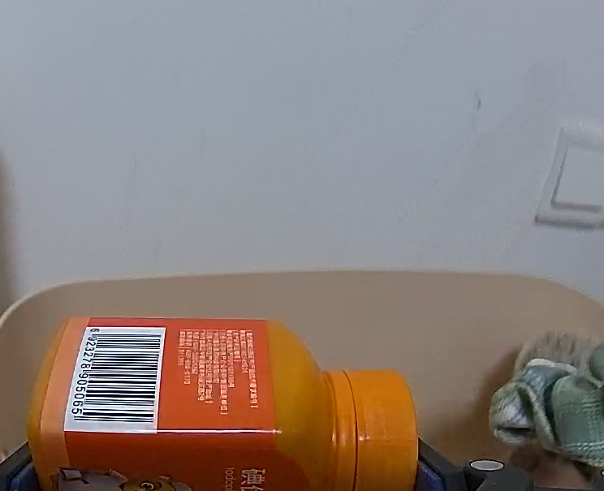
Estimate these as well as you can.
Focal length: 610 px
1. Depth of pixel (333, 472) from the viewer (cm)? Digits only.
11.3
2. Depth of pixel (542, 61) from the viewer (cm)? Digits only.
42.4
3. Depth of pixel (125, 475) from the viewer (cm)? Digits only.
10.0
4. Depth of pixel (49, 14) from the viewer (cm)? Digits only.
29.7
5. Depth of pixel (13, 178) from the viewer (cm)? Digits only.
33.0
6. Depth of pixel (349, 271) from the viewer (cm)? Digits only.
27.9
